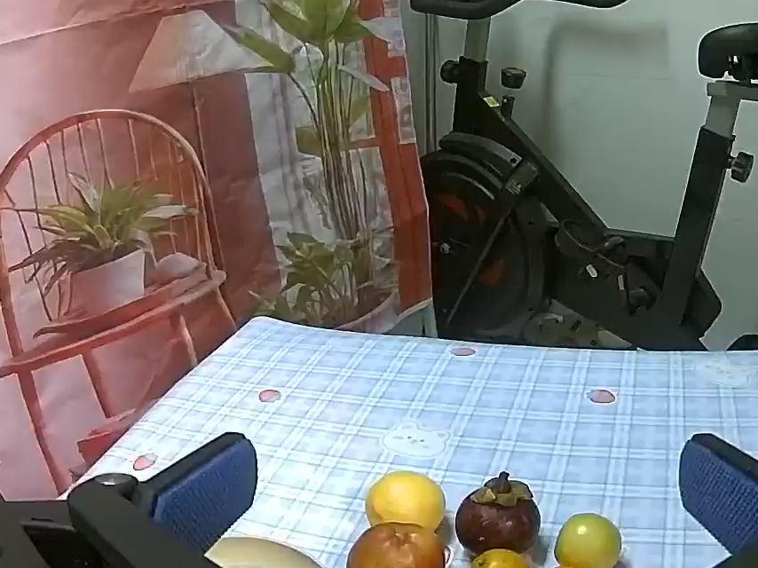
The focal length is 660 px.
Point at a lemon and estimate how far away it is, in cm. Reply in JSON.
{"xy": [403, 497], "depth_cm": 45.4}
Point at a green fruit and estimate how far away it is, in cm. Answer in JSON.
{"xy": [590, 541], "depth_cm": 40.9}
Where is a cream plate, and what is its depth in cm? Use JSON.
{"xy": [270, 565], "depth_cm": 44.4}
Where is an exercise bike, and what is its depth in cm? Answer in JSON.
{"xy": [521, 245], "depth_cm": 146.2}
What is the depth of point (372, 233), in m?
1.379
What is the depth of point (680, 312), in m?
1.250
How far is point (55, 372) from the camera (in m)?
0.932
